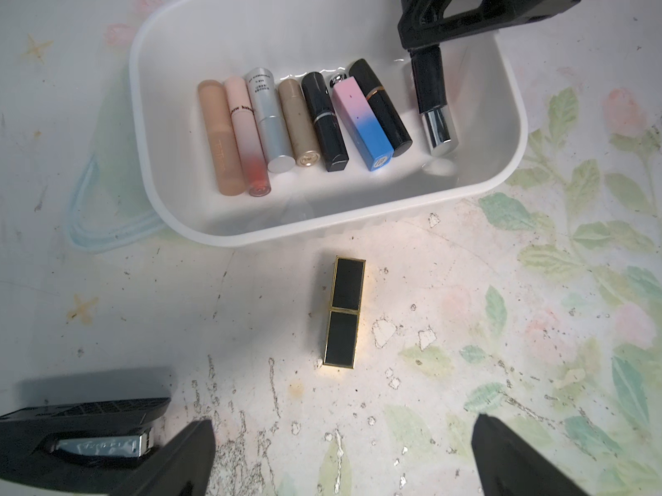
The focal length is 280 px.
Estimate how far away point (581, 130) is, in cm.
26.3
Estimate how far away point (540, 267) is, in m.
0.240
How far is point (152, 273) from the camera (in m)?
0.217
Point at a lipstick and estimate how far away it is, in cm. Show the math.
Location: (317, 95)
Edges: (310, 72), (339, 170)
Span in pixels = √((339 − 310)² + (170 − 72)²) = 102 px
Actual span ≈ 8.0 cm
Distance = focal length × actual span / span in pixels = 280 × 8.0 / 102 = 22.0 cm
